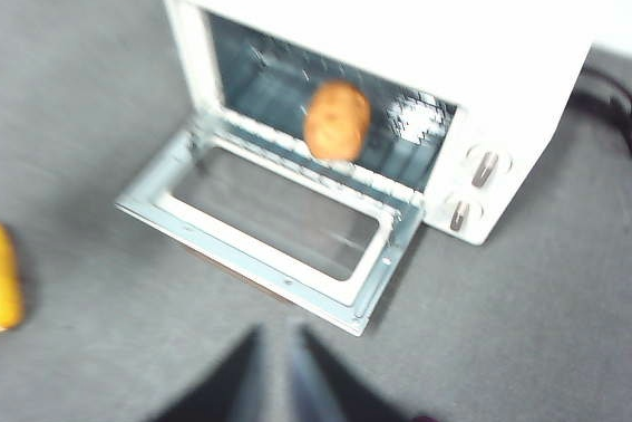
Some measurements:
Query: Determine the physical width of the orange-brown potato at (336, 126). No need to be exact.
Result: 6 cm.
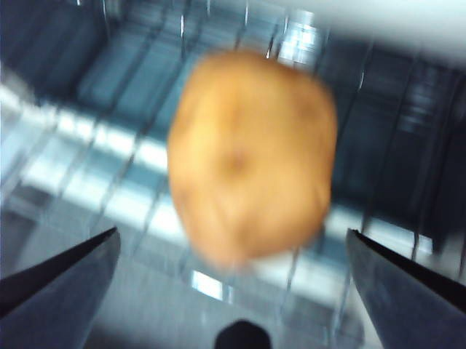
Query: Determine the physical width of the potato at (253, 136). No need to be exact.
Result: 6 cm.
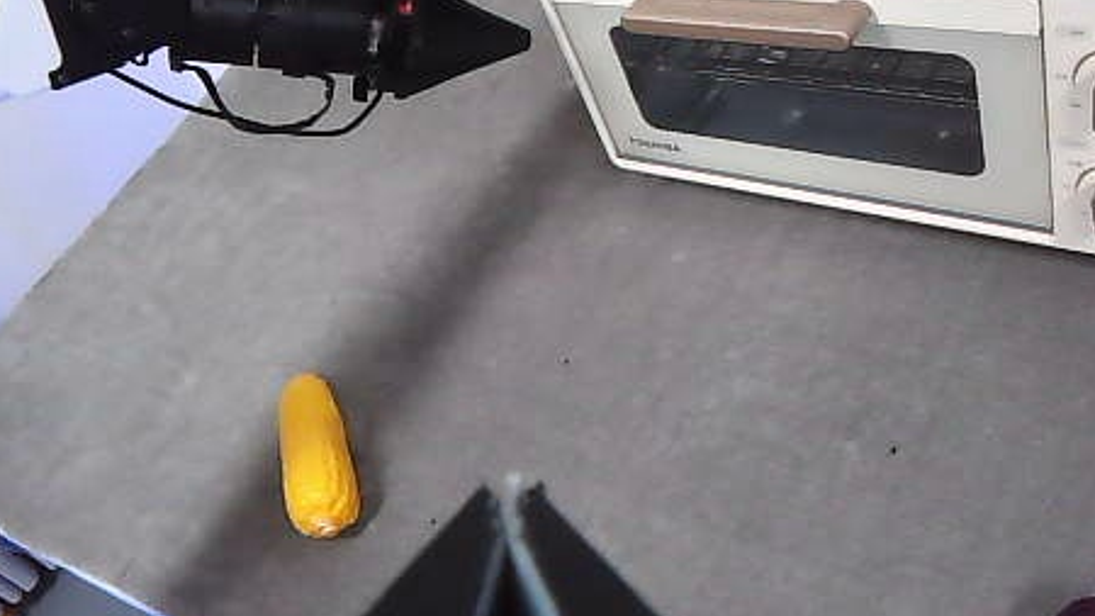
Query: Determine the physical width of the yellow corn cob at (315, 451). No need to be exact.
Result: 4 cm.
